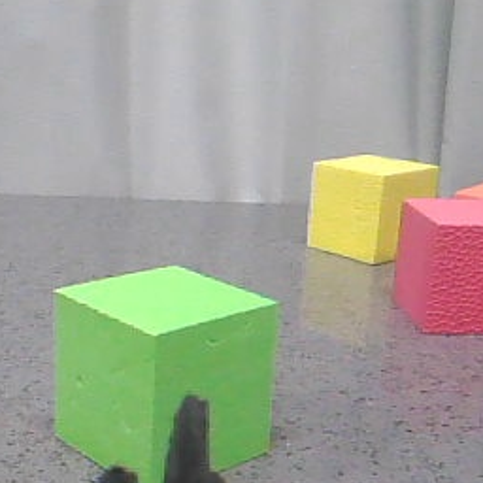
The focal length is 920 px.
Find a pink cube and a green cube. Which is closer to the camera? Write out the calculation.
Pink cube: at (474, 259), depth ~ 47.4 cm
Green cube: at (151, 338), depth ~ 30.2 cm
Compare the depths: 30.2 < 47.4
Closer to the camera: green cube
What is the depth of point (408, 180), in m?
0.61
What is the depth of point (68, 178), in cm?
77.7
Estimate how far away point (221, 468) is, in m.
0.34
